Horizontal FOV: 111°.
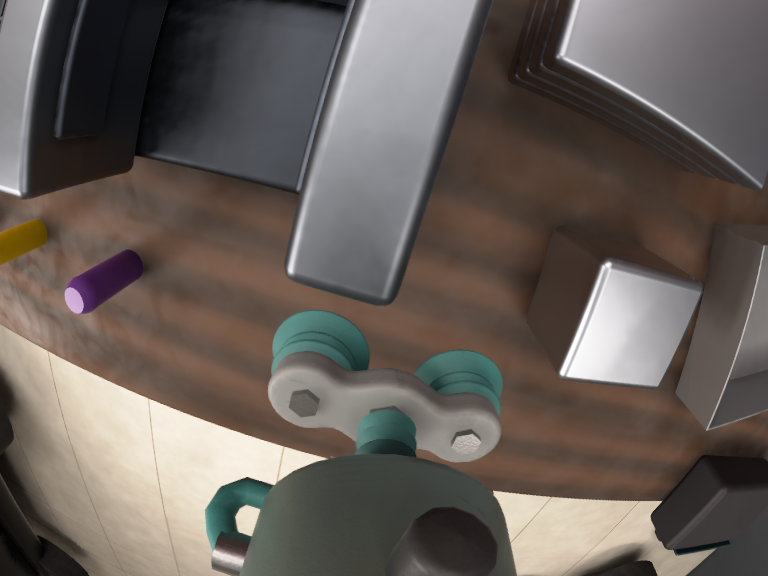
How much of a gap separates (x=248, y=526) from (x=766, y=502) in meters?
2.062

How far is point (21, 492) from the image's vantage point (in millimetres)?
1973

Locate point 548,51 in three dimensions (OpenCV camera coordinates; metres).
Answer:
(0.062, -0.089, 0.121)

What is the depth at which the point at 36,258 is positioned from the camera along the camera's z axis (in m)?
0.231

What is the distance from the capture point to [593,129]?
7.39 inches

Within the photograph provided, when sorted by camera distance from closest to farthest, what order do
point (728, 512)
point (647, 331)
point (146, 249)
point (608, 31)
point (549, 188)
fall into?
point (608, 31) → point (647, 331) → point (549, 188) → point (146, 249) → point (728, 512)

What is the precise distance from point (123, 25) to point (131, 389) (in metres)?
0.268

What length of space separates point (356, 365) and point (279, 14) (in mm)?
152

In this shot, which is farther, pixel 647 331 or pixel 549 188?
pixel 549 188

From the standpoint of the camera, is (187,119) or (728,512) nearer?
(187,119)

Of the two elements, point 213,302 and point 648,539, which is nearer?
point 213,302

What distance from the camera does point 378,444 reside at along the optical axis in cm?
9.0

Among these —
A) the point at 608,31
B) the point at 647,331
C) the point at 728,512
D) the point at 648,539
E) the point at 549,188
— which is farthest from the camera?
the point at 648,539

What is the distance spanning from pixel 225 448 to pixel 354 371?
1.623 m

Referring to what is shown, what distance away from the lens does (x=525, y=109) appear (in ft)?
0.613

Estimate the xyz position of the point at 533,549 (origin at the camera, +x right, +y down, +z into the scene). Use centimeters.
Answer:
(80.1, 140.1, 169.6)

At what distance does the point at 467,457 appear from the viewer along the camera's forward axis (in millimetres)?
112

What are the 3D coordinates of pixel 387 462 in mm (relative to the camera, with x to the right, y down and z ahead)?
(1, 29, 61)

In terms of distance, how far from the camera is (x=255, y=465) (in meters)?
1.483

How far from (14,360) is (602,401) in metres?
2.381

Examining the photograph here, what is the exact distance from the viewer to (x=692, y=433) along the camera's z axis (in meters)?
0.272

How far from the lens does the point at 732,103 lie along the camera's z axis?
0.112m

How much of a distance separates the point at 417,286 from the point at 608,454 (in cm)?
22.8
